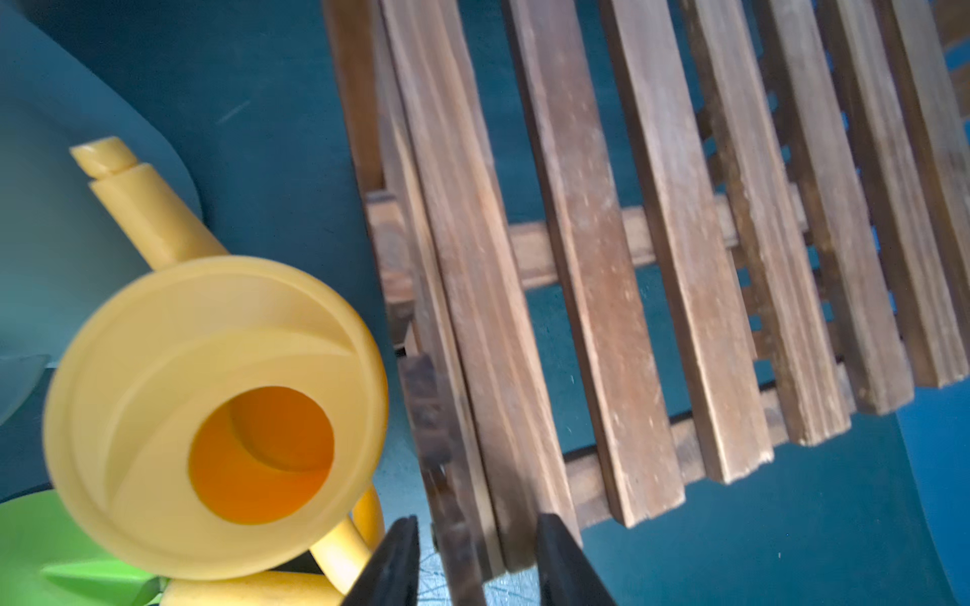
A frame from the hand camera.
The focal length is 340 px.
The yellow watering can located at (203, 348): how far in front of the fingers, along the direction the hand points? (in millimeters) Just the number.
27
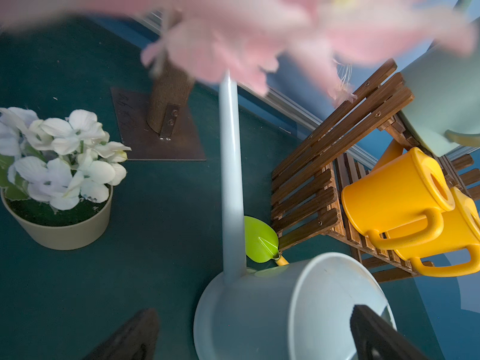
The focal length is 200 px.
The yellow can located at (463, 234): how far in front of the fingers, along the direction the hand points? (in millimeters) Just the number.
181
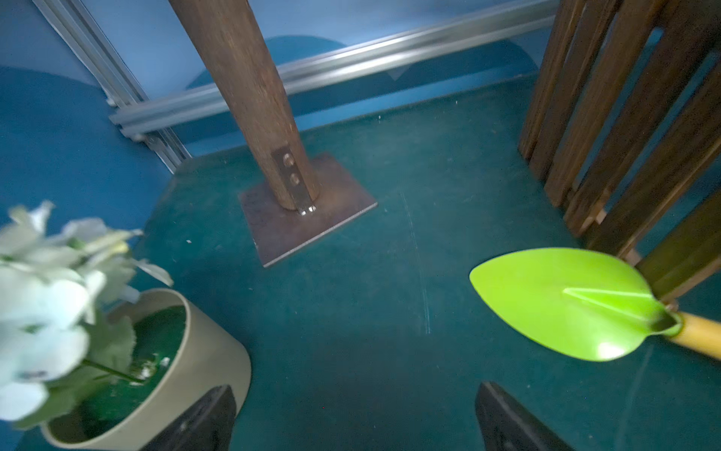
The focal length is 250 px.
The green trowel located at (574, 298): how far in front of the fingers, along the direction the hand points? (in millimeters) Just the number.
76
